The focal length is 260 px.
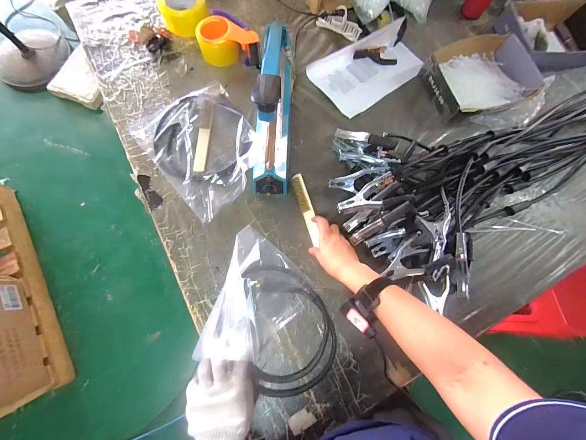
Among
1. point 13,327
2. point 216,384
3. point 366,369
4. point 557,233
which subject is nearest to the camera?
point 216,384

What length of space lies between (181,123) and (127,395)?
1.208m

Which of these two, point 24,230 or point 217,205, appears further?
point 24,230

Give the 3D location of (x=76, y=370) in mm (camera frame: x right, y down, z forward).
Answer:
(-921, 642, 1109)

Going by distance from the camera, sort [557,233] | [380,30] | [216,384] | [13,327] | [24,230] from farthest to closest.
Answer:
[24,230]
[13,327]
[380,30]
[557,233]
[216,384]

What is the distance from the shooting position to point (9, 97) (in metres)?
1.485

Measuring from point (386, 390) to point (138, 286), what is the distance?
1222mm

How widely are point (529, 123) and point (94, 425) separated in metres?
1.821

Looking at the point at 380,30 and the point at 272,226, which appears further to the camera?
the point at 380,30

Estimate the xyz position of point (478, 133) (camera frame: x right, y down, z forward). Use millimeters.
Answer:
(464, -218, 653)

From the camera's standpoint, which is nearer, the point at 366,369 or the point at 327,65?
the point at 366,369

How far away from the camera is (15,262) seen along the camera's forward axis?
3.675 ft

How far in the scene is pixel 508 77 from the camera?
693 mm

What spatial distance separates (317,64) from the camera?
68.3cm

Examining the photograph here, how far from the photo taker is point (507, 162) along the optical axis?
0.598 metres

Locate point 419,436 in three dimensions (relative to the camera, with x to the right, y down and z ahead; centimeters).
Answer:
(18.8, 32.1, 38.8)

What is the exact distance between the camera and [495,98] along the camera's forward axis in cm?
67.4

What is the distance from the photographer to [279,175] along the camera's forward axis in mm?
531

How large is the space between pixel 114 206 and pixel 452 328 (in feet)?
4.897

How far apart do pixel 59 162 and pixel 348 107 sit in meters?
1.558

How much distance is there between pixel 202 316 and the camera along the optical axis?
518 millimetres

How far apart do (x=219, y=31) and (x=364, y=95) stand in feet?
1.293

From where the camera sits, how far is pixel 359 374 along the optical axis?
0.503 meters
